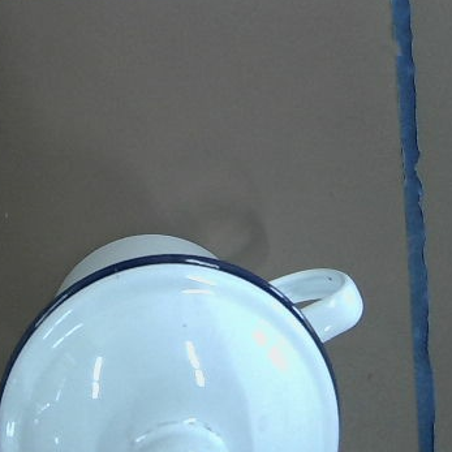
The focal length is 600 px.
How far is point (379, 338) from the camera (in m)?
0.298
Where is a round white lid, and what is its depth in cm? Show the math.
Position in the image: (173, 367)
Endpoints: (11, 358), (327, 358)
Size in the image = 327 - 11 = 316 px
Physical size ≈ 9.2 cm
Distance = focal length · physical size / size in the image = 600 · 9.2 / 316 = 17.5 cm
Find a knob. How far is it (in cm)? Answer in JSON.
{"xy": [180, 451], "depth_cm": 15.5}
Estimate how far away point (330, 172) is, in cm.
29.4
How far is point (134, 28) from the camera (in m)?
0.286
